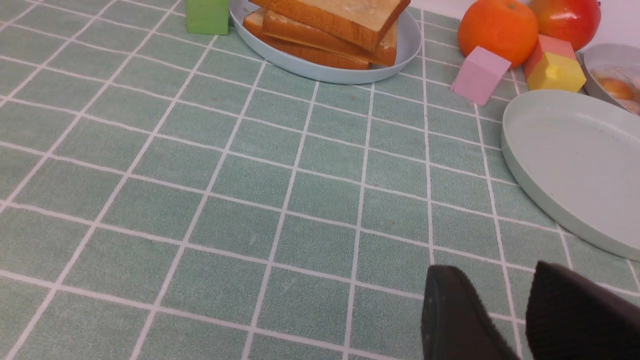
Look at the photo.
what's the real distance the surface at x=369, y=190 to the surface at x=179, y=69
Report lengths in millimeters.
178
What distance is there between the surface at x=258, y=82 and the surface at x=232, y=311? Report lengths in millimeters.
202
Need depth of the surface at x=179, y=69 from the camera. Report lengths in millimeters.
352
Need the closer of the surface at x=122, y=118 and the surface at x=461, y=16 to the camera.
surface at x=122, y=118
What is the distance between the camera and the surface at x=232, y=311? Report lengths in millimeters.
221
